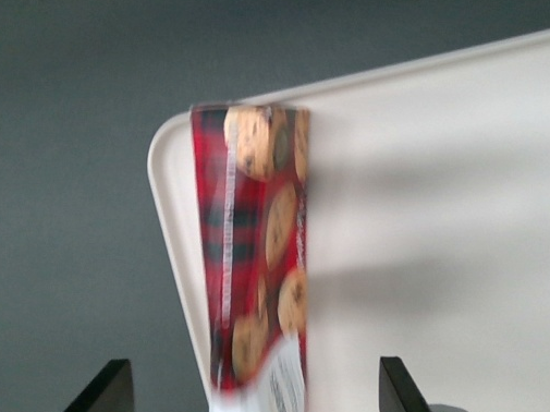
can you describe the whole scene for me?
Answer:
a white tray with rounded corners sits on a dark grey-green surface. a long red plaid package with pictures of cookies lies along its left side, looking a bit blurry. two dark gripper fingers poke in at the bottom of the view.
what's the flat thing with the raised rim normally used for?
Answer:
carrying or holding items
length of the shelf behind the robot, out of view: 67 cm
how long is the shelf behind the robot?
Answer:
67 cm
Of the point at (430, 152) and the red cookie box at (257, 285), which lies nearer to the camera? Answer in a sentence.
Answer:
That's the red cookie box at (257, 285).
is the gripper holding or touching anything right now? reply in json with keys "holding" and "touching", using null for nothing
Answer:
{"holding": null, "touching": null}
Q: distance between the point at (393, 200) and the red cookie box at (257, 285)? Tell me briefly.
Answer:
Best guess: 118 mm.
